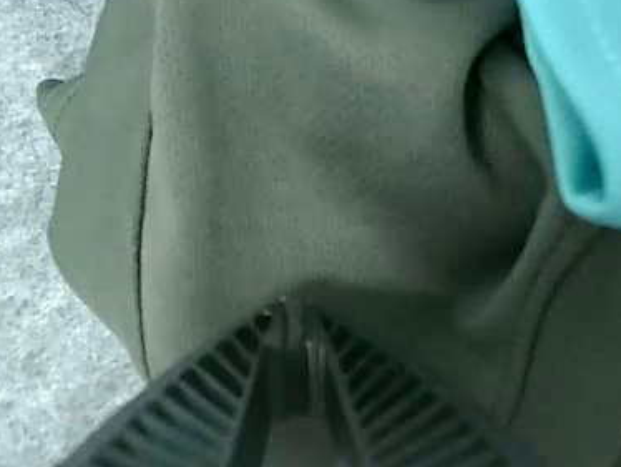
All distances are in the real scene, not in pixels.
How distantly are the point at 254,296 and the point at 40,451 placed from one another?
0.067 m

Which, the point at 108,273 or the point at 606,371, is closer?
the point at 606,371

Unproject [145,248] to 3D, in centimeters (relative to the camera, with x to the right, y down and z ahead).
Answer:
(-2.9, 0.3, 13.3)

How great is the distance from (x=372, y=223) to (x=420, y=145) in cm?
1.5

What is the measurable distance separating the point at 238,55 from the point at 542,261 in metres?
0.056

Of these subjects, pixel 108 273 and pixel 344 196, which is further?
pixel 108 273

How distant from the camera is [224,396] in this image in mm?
103

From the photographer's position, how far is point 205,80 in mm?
118

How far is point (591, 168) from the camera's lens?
0.093m

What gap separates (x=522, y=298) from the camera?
0.110 metres

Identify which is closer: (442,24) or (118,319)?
(442,24)

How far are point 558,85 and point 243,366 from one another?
60 mm

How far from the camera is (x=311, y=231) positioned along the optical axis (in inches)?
4.77

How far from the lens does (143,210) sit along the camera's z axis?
134 mm

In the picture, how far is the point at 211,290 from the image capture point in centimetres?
12.7

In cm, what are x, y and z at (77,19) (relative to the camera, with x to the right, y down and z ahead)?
(-5.7, -5.2, 18.4)

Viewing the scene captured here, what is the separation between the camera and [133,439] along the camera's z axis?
0.097 metres

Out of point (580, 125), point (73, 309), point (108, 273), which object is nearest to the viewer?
point (580, 125)

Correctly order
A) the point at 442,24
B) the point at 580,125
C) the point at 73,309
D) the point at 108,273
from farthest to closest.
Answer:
the point at 73,309 → the point at 108,273 → the point at 442,24 → the point at 580,125

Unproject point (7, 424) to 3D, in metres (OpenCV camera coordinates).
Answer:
(-0.063, 0.040, 0.163)

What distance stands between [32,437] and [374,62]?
10.7 centimetres

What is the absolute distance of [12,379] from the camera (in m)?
0.165
